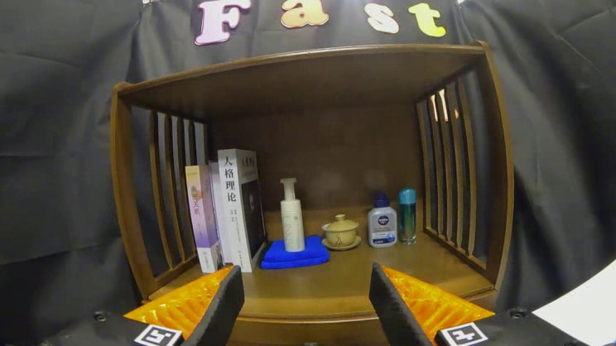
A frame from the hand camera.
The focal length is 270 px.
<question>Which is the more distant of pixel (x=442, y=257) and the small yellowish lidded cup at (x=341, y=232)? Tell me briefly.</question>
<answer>Looks like the small yellowish lidded cup at (x=341, y=232).</answer>
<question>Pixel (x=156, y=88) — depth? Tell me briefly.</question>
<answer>33.9cm, roughly.</answer>
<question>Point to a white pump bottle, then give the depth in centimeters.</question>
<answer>(x=291, y=218), 55.8cm</answer>
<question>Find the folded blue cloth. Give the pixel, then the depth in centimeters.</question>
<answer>(x=286, y=259), 49.9cm</answer>
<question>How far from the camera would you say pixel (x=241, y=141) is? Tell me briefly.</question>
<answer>Somewhere near 66.7cm.</answer>
